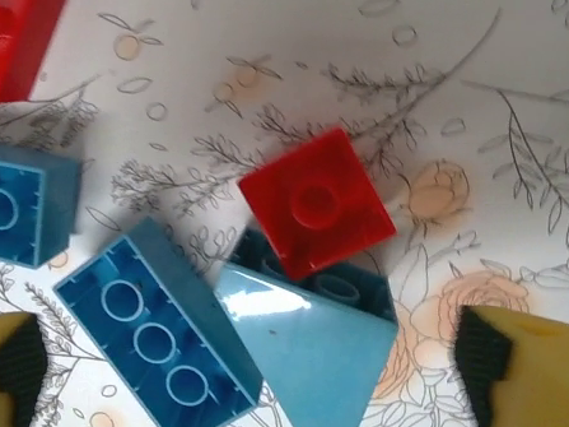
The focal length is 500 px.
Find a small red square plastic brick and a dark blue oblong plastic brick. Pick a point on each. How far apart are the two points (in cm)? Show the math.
Small red square plastic brick: pixel (318, 199), depth ≈ 13.3 cm
Dark blue oblong plastic brick: pixel (158, 340), depth ≈ 15.2 cm
Offset in the image plane ≈ 6.5 cm
Depth offset = 15.2 − 13.3 = 1.9 cm
Distance = √(offset in the image plane² + depth offset²) = √(6.5² + 1.9²) = 6.8 cm
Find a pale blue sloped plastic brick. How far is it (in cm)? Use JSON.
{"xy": [307, 346], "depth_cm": 12.9}
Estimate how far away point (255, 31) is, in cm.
15.2
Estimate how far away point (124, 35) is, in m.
0.159
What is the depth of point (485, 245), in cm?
14.7
